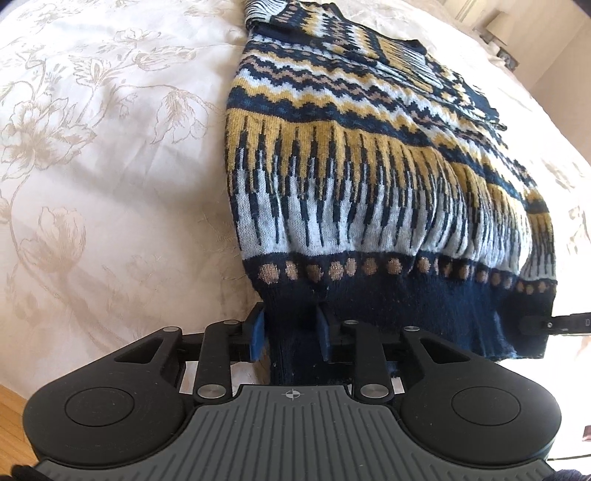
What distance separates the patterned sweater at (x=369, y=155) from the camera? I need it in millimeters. ~165 mm
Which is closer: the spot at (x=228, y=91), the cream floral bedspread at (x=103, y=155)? the cream floral bedspread at (x=103, y=155)
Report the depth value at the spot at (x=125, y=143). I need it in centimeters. ~14 cm
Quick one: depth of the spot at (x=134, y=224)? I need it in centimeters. ~14 cm
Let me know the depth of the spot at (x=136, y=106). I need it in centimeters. ~14 cm
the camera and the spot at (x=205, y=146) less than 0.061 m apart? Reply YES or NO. NO
